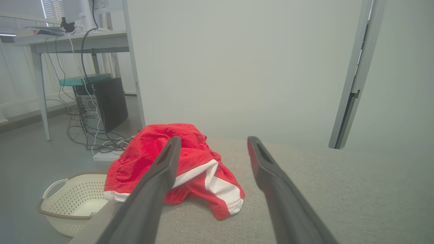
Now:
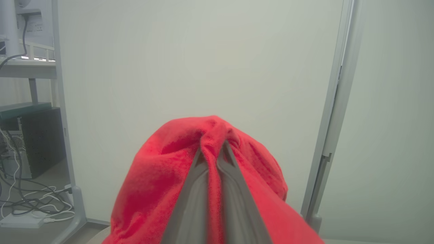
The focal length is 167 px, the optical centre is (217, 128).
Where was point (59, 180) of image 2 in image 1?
[128, 132]
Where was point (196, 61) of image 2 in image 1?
[238, 14]
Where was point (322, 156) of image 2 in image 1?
[351, 93]
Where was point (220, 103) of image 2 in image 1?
[259, 50]
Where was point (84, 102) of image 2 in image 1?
[151, 59]
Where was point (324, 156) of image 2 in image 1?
[352, 94]
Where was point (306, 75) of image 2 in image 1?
[337, 17]
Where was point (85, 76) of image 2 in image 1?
[151, 38]
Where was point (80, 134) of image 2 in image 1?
[149, 86]
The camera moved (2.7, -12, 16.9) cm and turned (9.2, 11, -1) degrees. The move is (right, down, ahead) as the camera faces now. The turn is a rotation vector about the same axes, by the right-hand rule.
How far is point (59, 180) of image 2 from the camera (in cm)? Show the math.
Match in image 1: (128, 132)
Lens distortion: too large to triangulate
Estimated depth ≈ 115.2 cm
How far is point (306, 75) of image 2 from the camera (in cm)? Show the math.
Match in image 1: (337, 17)
Lens distortion: too large to triangulate
Estimated depth ≈ 53.6 cm
